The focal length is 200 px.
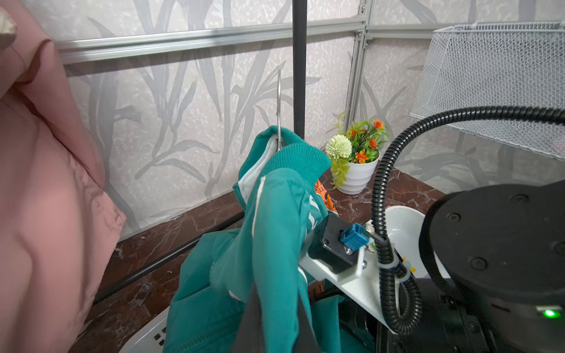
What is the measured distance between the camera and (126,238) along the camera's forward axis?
0.51 meters

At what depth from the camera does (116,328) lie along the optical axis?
357 mm

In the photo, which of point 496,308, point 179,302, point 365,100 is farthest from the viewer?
point 365,100

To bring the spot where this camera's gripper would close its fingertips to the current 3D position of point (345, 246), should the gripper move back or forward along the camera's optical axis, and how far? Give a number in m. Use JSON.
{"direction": "forward", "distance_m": 0.044}

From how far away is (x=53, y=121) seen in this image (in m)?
0.27

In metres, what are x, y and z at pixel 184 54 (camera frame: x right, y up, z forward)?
(-0.214, 0.252, 0.440)

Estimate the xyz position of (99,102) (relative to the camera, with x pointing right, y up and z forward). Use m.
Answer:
(-0.366, 0.137, 0.398)

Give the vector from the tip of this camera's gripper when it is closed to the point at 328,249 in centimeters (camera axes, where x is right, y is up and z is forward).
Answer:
(3.3, 0.2, 4.3)

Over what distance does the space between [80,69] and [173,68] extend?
0.510ft

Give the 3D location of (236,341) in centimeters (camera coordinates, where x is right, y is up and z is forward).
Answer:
(-1.3, -4.6, 5.9)

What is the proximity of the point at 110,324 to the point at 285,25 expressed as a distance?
69.9 cm

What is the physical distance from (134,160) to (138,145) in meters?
0.04

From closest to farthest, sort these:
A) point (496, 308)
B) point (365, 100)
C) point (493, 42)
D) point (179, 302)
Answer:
point (496, 308)
point (179, 302)
point (493, 42)
point (365, 100)

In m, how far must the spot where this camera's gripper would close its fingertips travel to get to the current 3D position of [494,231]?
0.11

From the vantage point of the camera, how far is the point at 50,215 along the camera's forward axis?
0.27 metres

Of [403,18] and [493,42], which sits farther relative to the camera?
[403,18]

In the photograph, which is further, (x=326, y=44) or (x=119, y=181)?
(x=326, y=44)

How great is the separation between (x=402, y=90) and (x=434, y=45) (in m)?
0.19

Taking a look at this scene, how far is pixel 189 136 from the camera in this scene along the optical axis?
52.4cm

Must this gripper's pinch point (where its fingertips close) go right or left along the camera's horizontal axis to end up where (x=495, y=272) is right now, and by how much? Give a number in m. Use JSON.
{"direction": "right", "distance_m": 0.094}

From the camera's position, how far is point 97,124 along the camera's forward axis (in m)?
0.41

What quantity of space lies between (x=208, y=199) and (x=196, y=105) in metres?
0.27

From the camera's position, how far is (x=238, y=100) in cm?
55.5

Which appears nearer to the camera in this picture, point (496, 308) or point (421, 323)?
point (421, 323)

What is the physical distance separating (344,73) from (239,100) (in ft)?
1.36

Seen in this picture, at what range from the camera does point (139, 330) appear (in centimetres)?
6.9

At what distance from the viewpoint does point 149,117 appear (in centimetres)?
45.7
